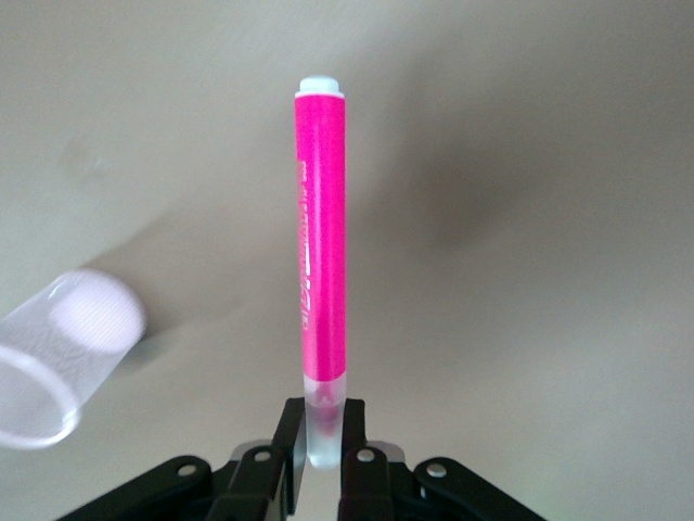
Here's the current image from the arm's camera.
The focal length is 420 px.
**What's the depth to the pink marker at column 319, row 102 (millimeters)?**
120 mm

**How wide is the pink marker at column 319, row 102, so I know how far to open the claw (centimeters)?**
1.5 cm

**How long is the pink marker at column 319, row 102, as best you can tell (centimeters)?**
13.3 cm

